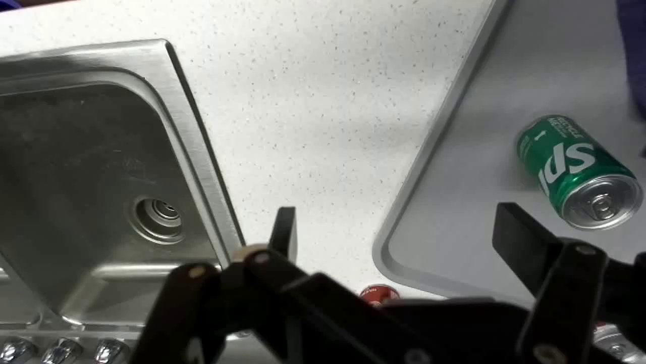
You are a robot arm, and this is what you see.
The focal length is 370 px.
### Estimate the actual length of the green can located at [591, 187]. A rough figure will do.
11 centimetres

### Edge to edge, how wide is the green can located at [591, 187]? A rough figure will do.
6 centimetres

### From this vantage point, how far off is the green can located at [591, 187]? A rough figure will do.
27 centimetres

